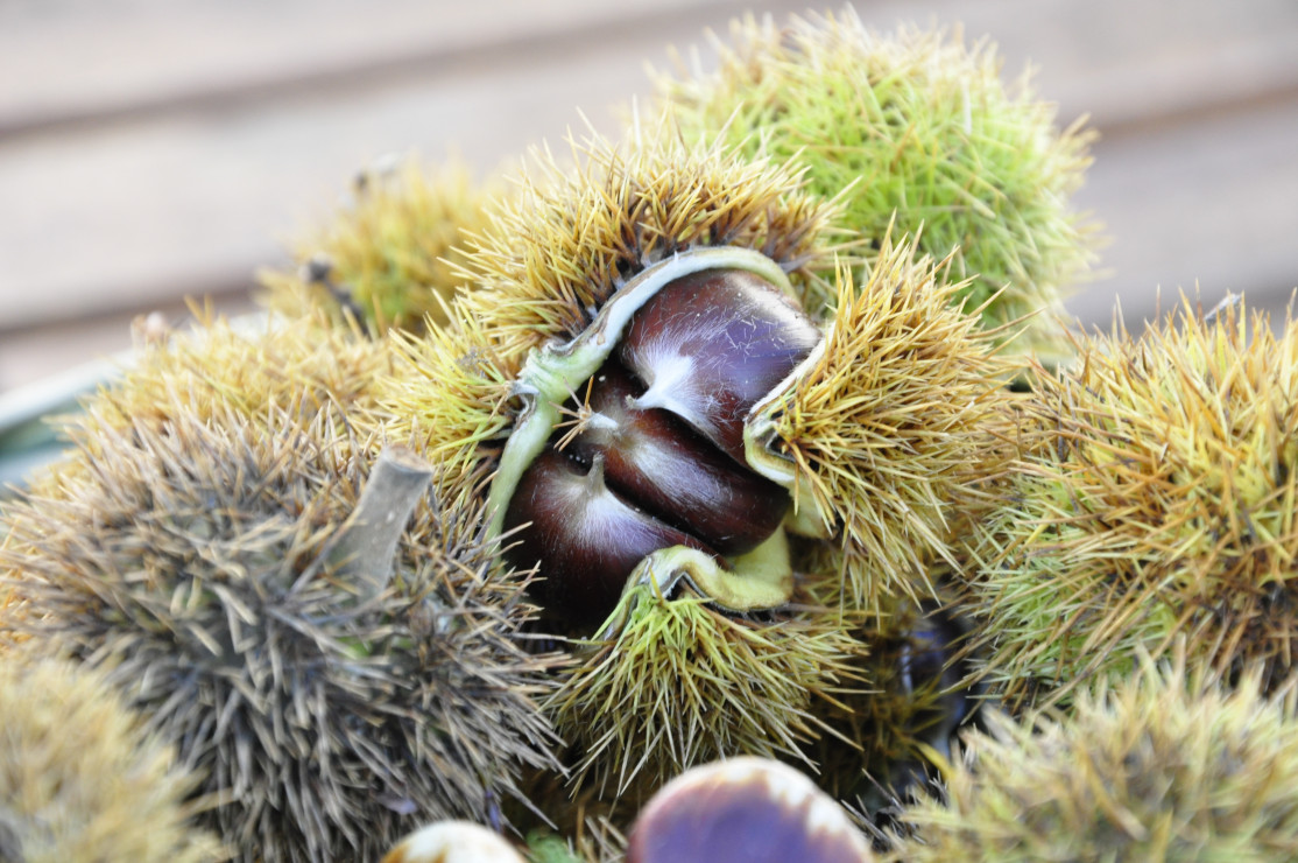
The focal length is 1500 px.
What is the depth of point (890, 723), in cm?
20.5
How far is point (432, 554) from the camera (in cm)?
17.5
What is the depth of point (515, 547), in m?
0.19
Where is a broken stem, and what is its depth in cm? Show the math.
Position in the image: (380, 520)
Edges: (357, 595), (409, 450)
Size in the image = √((409 - 357)² + (595 - 450)²) = 154 px
True size ≈ 1.7 cm
Depth = focal length · true size / size in the image = 1500 · 1.7 / 154 = 16.6 cm
